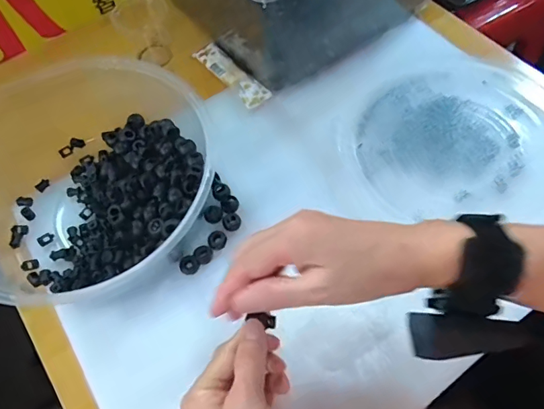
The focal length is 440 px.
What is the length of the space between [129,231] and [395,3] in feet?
1.433

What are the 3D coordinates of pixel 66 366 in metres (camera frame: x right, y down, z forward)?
(-0.183, 0.143, 0.392)

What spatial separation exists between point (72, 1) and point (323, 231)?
20.63 inches

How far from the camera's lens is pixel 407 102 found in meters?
0.507

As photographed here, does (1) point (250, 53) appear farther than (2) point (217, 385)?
Yes

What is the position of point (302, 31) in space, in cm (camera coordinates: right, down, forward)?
(3.7, -20.6, 53.0)

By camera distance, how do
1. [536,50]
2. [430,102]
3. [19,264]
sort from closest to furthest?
[19,264], [430,102], [536,50]

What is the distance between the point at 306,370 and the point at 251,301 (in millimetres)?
120

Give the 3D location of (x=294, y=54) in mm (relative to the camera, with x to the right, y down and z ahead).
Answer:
(27, -179, 528)

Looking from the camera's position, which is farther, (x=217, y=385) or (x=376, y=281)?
(x=217, y=385)

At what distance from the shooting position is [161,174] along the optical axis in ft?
1.428

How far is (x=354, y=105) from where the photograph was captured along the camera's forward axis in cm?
50.8

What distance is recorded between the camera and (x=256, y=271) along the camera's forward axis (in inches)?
11.80

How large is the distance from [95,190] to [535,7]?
734mm

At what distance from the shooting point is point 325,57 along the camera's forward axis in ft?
1.736

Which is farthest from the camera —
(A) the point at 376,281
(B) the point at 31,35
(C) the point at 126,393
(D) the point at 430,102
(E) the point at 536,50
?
(E) the point at 536,50

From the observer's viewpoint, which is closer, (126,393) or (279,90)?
(126,393)

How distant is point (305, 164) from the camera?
47.2 cm

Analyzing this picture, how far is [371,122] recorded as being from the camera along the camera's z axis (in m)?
0.497

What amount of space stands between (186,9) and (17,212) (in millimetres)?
346

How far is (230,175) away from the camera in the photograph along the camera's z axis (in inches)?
18.48

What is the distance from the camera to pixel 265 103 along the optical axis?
0.515 m

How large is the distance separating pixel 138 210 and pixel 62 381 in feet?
0.541
